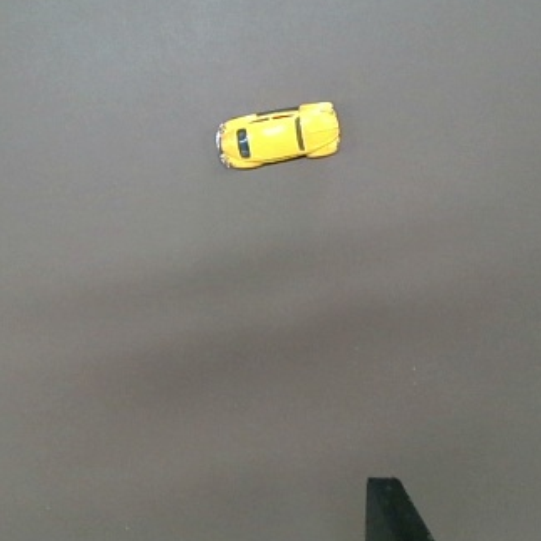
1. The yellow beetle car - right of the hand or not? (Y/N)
Y.
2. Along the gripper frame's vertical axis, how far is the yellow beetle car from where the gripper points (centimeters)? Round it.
Up by 12 cm.
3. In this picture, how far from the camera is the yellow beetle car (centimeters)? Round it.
57 cm.
